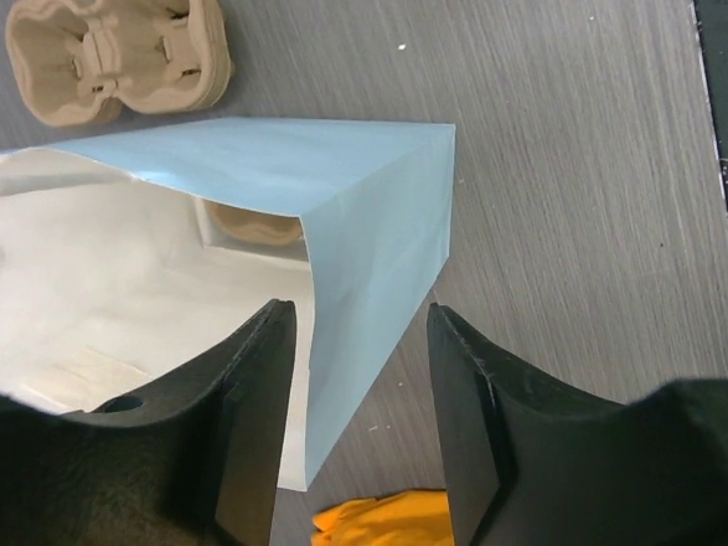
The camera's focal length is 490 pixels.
To line the gripper up with the brown cup carrier located at (144,49), it needs to move 18.6cm to the left.
The gripper's remaining advance to be level with the brown cup carrier located at (144,49) is 31.4cm.
The side offset from the fingertips to the pale blue bag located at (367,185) works out to 0.3cm to the right.
The distance from the camera to the pale blue bag comes out to 19.8cm.
